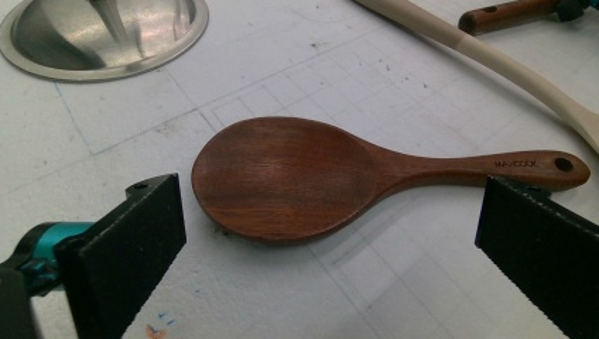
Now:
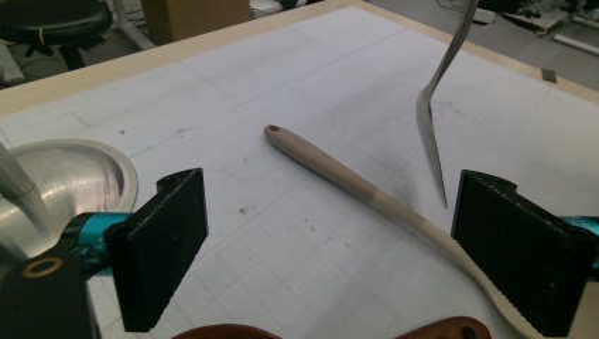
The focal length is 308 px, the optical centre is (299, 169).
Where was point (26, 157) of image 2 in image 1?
out of view
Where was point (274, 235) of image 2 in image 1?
[347, 68]
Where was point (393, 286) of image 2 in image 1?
[474, 124]
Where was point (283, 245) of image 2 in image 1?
[355, 76]
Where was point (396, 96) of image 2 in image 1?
out of view
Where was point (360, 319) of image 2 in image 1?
[436, 145]
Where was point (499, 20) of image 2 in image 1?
out of view
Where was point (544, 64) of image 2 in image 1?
out of view
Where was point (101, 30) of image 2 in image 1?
out of view
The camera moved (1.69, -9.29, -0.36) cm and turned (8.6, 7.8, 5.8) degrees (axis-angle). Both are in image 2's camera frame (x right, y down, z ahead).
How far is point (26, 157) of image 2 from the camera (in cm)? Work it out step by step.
In image 1: out of view, so can't triangulate
Depth by eye ≈ 25.7 cm
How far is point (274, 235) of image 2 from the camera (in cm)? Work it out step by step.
In image 1: (347, 68)
Lens distortion: small
Without the rotation = (347, 68) rotated by (-8.6, -7.8, -5.8) degrees = (296, 116)
Parallax in y = 116 - 235 = -119 px
Pixels from centre = 116 - 169 = -53 px
Depth = (focal length × move down - pixels from centre × move ahead) / parallax = (308 × (-9.29) - (-53) × (-0.36)) / (-119) = (-2861.32 - 19.08) / (-119) = -2880.4 / (-119) = 24.2 cm
